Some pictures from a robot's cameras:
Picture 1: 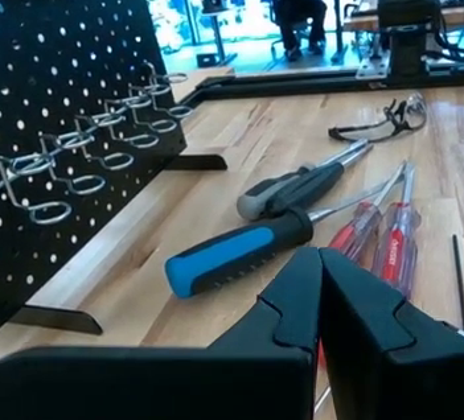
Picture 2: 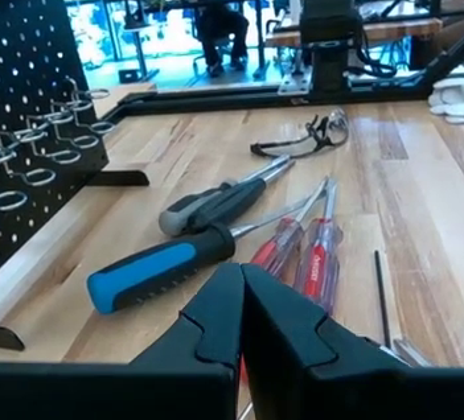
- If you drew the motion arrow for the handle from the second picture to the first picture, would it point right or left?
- right
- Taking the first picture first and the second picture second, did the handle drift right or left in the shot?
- left
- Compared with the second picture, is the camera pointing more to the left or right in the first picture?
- left
